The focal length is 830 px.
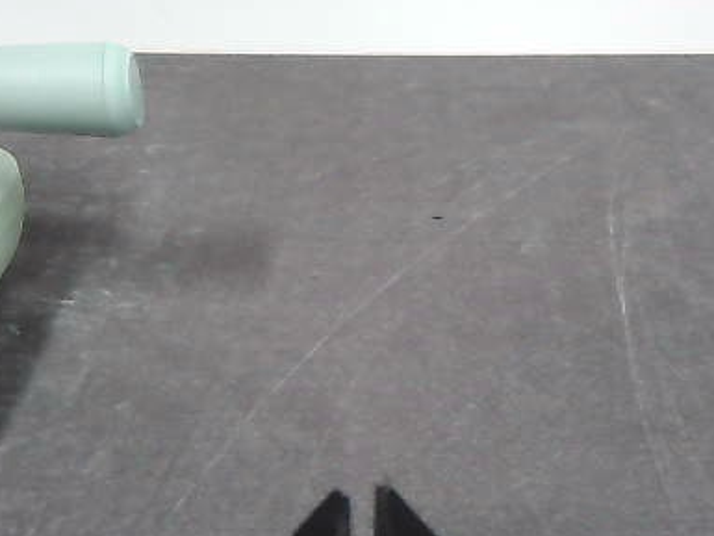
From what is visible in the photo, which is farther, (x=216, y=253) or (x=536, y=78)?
(x=536, y=78)

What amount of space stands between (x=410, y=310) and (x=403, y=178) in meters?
0.140

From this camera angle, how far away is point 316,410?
1.033 feet

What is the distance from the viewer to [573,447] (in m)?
0.299

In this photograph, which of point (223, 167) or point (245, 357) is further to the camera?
point (223, 167)

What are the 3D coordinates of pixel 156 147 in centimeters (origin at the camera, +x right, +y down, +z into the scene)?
(-12.5, -7.5, 52.8)

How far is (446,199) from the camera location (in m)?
0.473

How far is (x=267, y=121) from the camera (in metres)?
0.573

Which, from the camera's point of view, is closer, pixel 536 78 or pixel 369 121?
pixel 369 121

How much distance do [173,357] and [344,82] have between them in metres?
0.356

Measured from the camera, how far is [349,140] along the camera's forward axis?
545mm

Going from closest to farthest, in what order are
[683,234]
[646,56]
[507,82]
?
[683,234] < [507,82] < [646,56]

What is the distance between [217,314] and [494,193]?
7.41 inches

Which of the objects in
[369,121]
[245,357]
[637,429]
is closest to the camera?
[637,429]

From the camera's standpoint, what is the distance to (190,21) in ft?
2.261

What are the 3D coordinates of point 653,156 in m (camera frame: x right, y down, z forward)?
(0.185, -0.069, 0.527)

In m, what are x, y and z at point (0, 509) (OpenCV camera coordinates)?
(-0.116, 0.079, 0.270)

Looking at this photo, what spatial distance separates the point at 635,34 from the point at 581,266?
1.195 feet

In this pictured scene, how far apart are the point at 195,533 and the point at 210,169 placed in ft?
0.922

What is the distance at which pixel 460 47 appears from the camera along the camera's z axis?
70.1cm

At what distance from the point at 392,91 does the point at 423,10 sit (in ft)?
0.337

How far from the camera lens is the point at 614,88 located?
0.640 meters

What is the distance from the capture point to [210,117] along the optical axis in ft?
1.884
